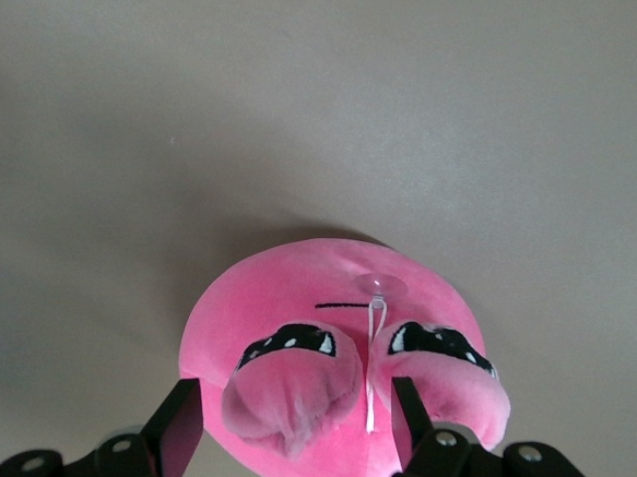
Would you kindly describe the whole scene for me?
A round, bright pink plush toy with two protruding soft parts, each marked with a black patch with white shapes, is in the lower part of the view. A clear suction cup with a looped white cord lies over it, and the gripper's two black jaws are on either side at the bottom. The rest of the view is a plain, greyish surface with a soft shadow near the toy.

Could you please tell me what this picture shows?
A pink plush toy with black and white embroidered details and a clear suction cup on a white cord sits against a plain grey surface, with the gripper's black jaws at the bottom edge.

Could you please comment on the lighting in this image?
The lighting is soft and somewhat dim, with a gentle shadow beside the toy.

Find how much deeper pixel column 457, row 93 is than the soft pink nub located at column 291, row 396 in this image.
14.8 centimetres

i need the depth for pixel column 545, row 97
29.0 centimetres

